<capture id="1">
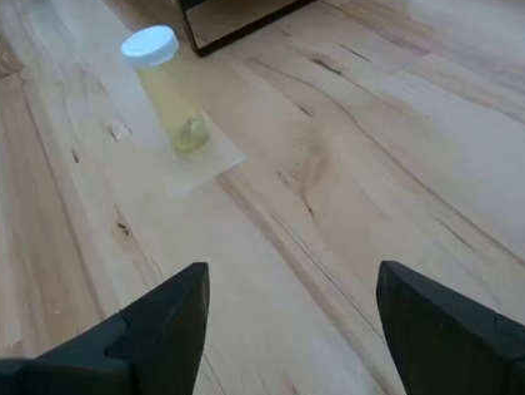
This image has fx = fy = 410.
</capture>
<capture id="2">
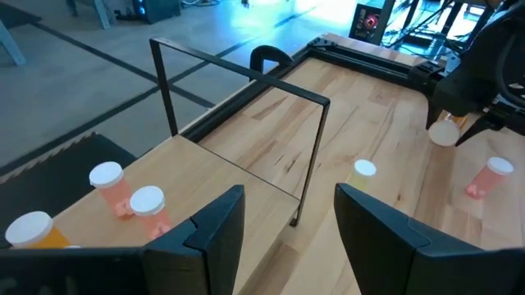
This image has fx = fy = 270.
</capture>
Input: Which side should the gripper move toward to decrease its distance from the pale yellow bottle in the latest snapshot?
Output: right
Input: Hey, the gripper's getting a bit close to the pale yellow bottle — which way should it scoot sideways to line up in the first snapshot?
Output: left
